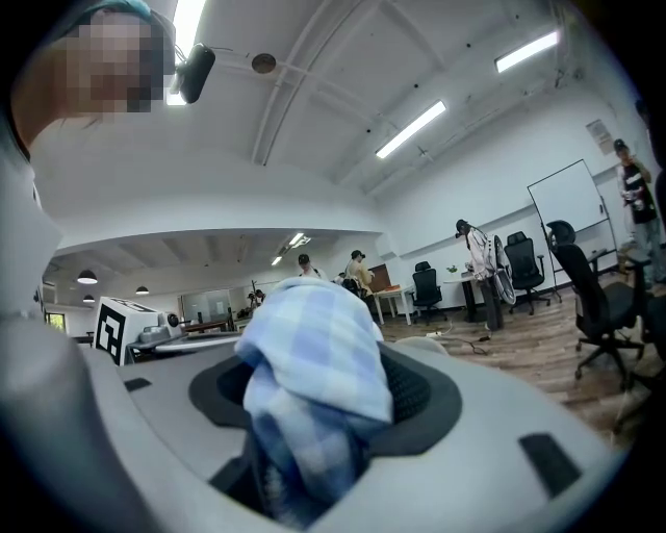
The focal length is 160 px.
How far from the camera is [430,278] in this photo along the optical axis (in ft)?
9.006

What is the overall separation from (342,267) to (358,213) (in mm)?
2173

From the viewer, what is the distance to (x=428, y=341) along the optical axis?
520 millimetres

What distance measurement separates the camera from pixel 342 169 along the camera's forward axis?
2665 mm

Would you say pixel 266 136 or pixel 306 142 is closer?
pixel 266 136

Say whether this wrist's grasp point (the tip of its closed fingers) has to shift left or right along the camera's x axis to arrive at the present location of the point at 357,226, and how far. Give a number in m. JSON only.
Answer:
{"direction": "right", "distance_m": 0.585}

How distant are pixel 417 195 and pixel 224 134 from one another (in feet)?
11.304

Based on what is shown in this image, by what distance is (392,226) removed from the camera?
3.309 m

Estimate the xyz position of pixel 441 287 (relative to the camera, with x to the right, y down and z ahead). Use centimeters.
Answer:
(225.5, 43.0, 268.2)

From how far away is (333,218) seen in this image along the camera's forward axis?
263.7 cm

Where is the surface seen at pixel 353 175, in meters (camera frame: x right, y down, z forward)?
(0.505, -1.746, 2.765)

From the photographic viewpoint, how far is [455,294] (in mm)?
2476

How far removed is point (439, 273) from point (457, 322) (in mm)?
1027

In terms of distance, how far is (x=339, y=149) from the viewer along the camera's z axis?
7.496 feet

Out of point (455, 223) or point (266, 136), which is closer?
point (266, 136)

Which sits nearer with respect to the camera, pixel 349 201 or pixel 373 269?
pixel 349 201

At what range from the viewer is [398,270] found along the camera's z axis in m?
3.312

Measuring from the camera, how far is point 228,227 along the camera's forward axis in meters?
1.698

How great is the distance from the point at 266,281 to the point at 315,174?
448.8 cm

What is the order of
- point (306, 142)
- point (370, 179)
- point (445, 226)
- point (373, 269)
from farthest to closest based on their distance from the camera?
1. point (373, 269)
2. point (370, 179)
3. point (445, 226)
4. point (306, 142)

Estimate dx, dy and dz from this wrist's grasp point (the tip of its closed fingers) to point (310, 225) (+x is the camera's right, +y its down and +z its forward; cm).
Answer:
(-24.5, -67.3, 224.2)

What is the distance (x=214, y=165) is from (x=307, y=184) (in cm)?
148.2

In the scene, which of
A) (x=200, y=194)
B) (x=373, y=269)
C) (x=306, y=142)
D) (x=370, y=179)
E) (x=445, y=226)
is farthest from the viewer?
(x=373, y=269)

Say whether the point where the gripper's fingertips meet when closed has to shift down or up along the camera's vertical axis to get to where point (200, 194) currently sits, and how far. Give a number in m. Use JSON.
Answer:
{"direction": "up", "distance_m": 0.964}

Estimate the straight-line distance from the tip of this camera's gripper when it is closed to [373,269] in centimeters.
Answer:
404.4

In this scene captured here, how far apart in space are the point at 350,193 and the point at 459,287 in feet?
9.302

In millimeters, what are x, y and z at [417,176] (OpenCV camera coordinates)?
(1823, -1801, 2657)
